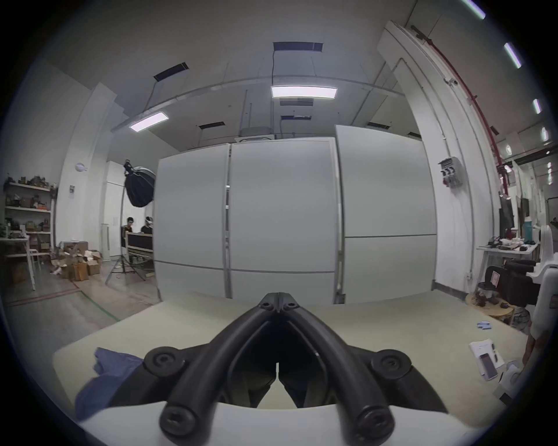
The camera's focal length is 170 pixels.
Q: The spot at pixel (235, 129) — depth?
A: approx. 6.8m
Q: The spot at pixel (289, 275) and the spot at pixel (304, 261): distance?
A: approx. 0.2m
Q: From the camera, how far is the spot at pixel (304, 261)?
A: approx. 1.4m
Q: How far does the spot at pixel (345, 314) sit from the spot at pixel (320, 126)?
A: approx. 7.8m
Q: In terms of distance from the camera, does the spot at pixel (320, 126) exceed the spot at pixel (360, 224)?
A: yes
